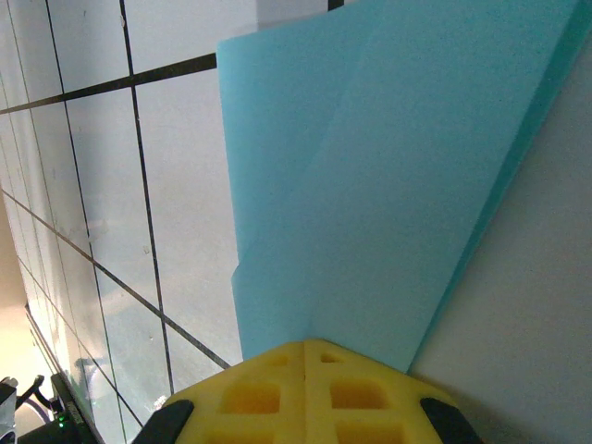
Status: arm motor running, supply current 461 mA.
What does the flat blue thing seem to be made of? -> It seems to be made of paper or a thin paper-like sheet.
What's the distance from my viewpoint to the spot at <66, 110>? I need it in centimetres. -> 20.9 centimeters
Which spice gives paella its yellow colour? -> Saffron
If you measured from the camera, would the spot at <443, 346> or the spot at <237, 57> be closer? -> the spot at <443, 346>
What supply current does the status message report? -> 461 mA
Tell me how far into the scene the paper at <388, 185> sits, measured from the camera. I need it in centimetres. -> 6.9 centimeters
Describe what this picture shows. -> A yellow gripper with black tips is next to a light blue folded sheet on a pale surface marked with dark lines, with some dark equipment in the lower left corner.
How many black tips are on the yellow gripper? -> There are two black tips.
